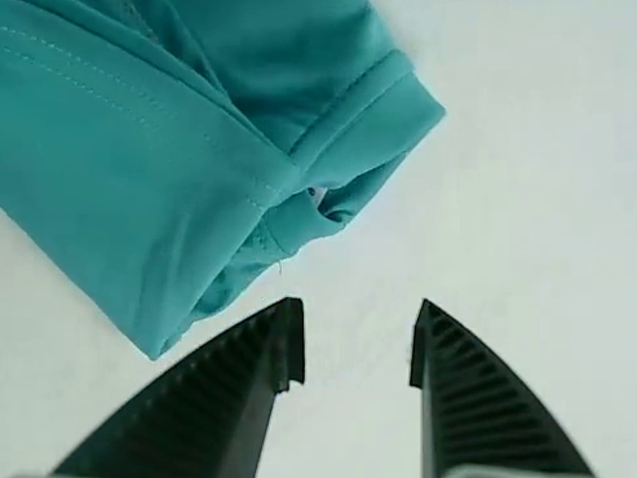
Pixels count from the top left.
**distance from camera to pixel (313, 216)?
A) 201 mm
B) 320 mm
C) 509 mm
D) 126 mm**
A)

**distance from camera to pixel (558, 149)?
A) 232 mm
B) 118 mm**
A)

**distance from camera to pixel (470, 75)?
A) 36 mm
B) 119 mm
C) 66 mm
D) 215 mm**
D)

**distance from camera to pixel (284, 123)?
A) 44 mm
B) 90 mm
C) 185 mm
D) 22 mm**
C)

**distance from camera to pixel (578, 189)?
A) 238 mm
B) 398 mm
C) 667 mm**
A)

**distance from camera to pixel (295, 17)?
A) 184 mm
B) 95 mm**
A)

